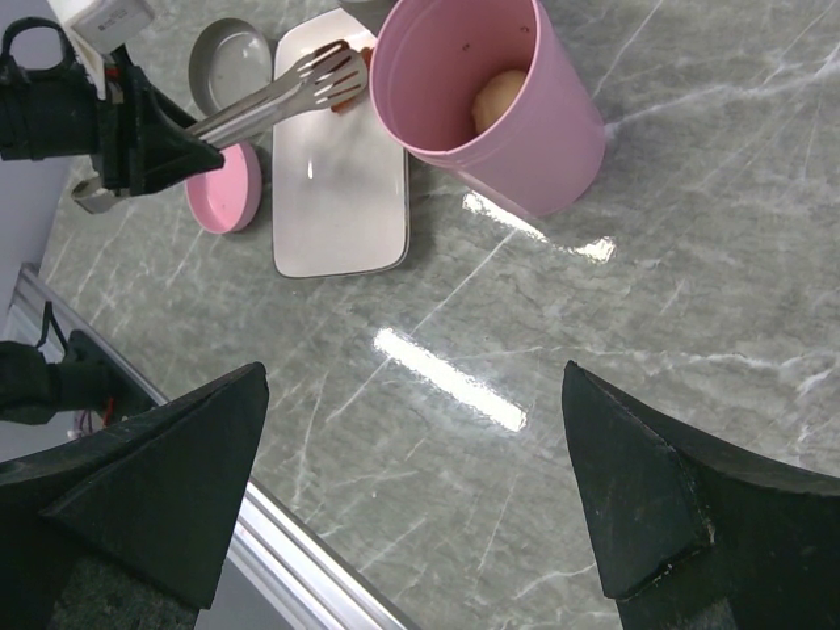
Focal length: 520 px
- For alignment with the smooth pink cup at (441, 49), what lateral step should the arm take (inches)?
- 0.4 in right
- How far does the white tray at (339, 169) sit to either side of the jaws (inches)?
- 3.3 in left
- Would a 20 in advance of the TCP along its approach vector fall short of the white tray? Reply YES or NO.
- NO
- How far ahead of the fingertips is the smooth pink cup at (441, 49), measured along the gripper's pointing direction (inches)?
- 10.4 in
